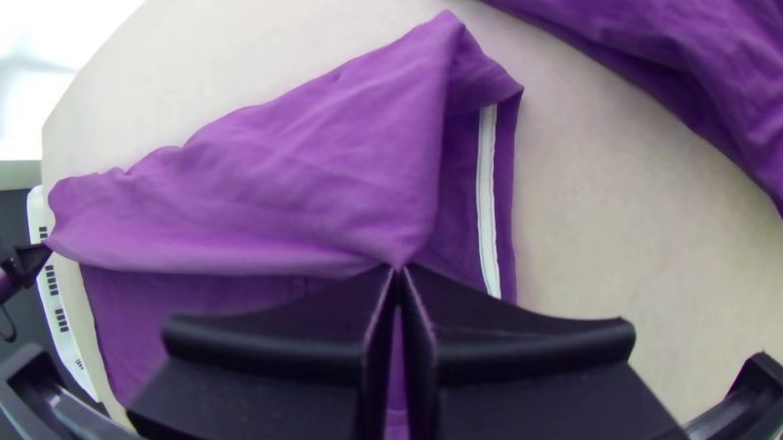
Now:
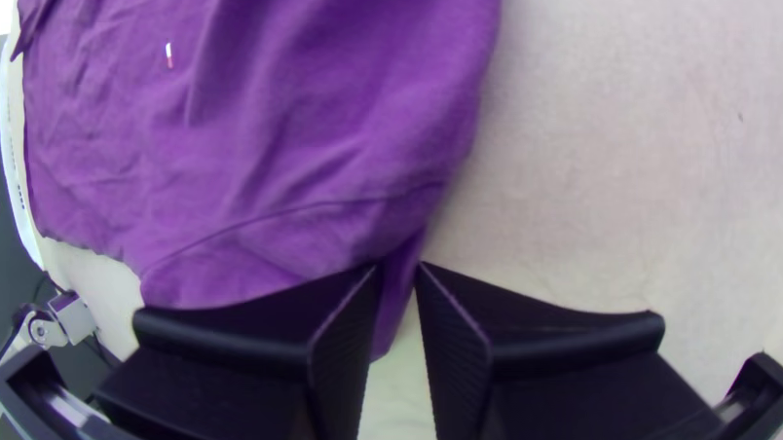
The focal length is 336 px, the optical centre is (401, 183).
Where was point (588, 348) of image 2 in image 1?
on the gripper
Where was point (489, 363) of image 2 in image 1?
on the gripper
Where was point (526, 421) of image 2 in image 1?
on the gripper
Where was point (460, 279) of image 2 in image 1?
on the gripper
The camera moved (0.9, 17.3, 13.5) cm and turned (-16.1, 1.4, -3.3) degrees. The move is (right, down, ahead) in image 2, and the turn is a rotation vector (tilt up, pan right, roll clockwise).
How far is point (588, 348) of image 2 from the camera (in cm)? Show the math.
Match in image 1: it moves with the camera, so can't triangulate
Estimated depth ≈ 3.6 cm
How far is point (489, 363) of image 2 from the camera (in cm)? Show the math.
Match in image 1: it moves with the camera, so can't triangulate
Estimated depth ≈ 3.7 cm
